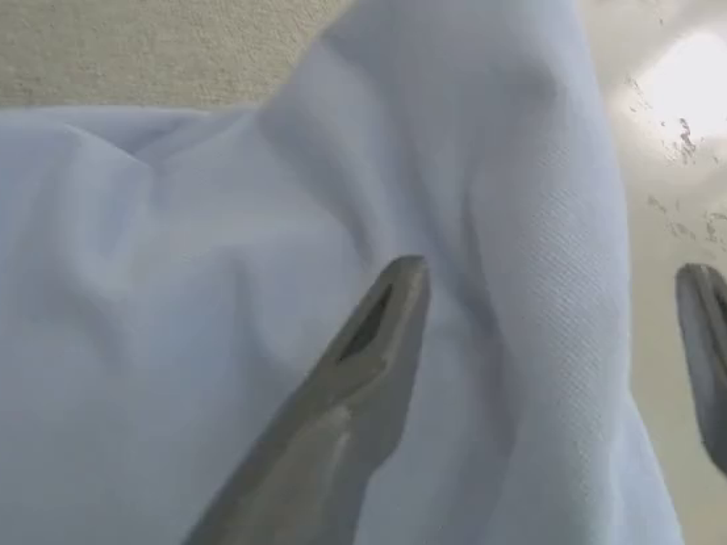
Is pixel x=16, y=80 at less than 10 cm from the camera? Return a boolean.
False
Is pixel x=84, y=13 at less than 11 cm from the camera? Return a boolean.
False
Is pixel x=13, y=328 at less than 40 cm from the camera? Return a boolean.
True
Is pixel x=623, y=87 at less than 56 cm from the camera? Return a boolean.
False
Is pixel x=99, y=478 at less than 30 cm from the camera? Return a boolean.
True
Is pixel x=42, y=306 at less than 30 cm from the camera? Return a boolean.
True
